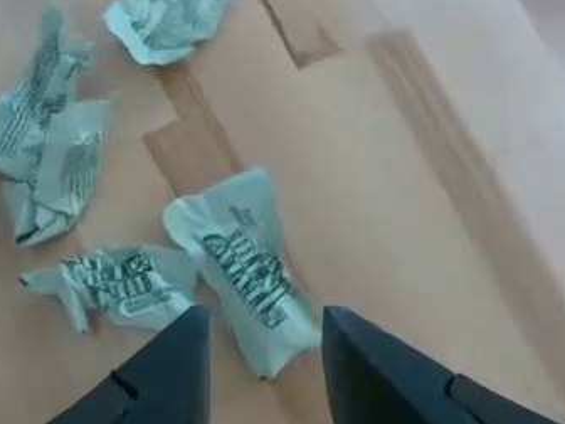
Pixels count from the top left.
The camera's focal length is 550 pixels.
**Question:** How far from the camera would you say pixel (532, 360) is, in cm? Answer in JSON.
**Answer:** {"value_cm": 17.5}

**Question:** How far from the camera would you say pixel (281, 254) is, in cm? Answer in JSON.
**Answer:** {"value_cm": 16.8}

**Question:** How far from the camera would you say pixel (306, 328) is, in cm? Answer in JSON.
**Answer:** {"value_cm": 16.0}

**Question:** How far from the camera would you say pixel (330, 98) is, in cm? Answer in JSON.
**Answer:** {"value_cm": 18.7}

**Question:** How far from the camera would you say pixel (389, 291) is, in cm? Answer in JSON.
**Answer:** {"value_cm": 17.3}

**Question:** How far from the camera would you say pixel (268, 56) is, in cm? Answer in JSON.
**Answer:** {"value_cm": 18.7}

